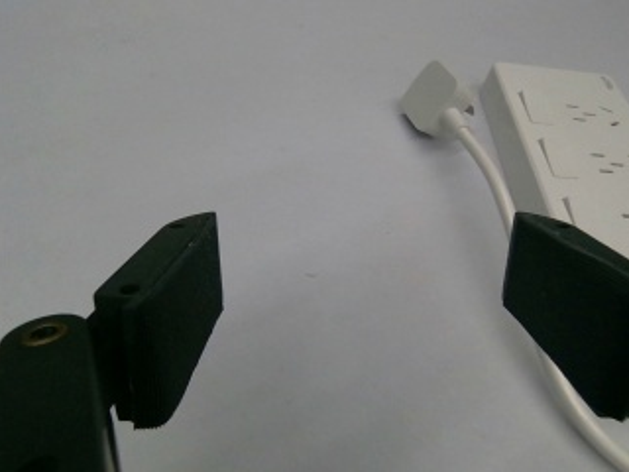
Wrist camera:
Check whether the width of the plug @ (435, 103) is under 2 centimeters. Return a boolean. False
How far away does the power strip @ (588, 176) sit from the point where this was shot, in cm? 22.5
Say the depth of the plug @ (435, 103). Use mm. 251
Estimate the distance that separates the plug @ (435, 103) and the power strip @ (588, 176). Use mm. 92
